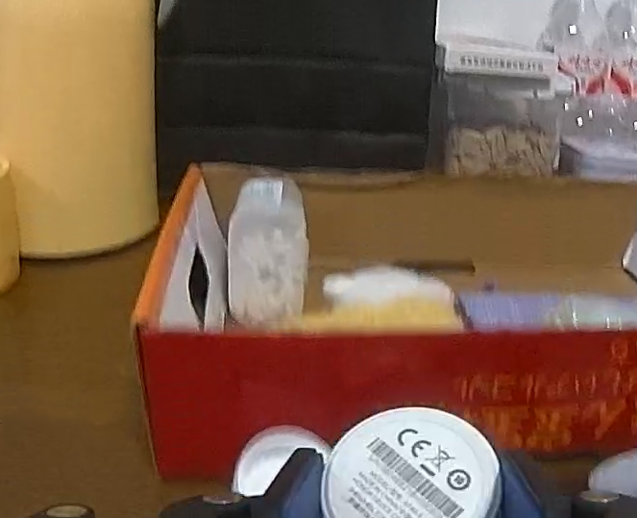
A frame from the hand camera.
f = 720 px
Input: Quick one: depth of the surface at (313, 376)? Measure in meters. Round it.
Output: 0.26
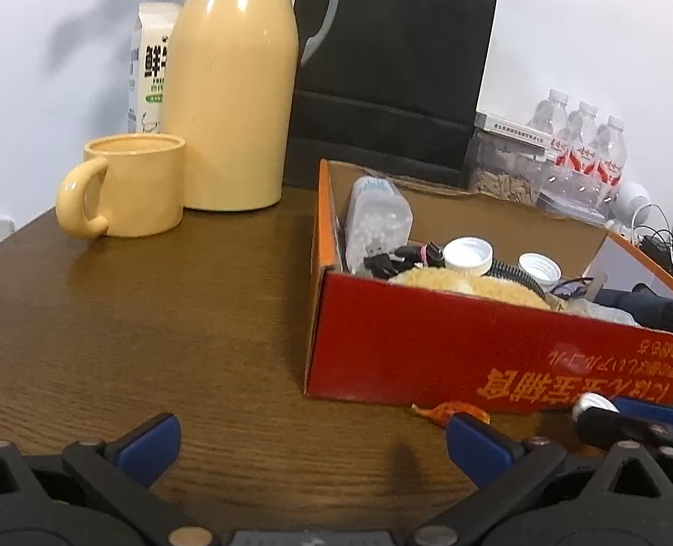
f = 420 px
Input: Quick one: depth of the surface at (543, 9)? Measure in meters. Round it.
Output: 0.52
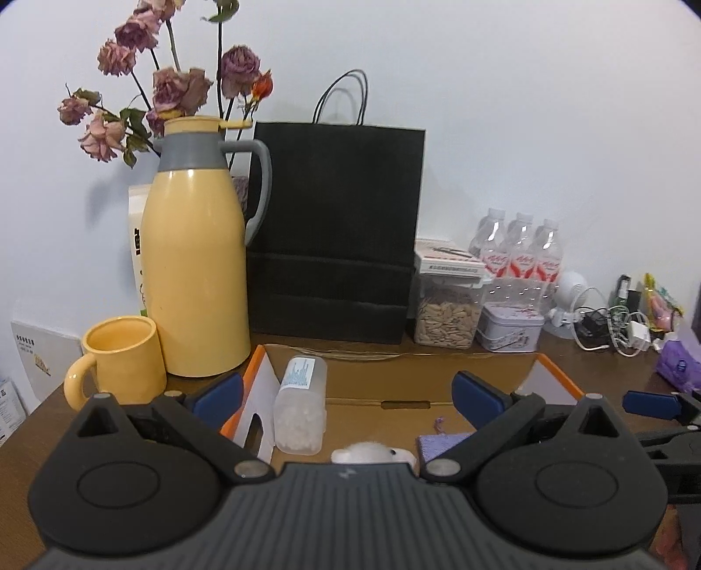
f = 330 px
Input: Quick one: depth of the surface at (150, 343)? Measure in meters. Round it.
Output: 0.31
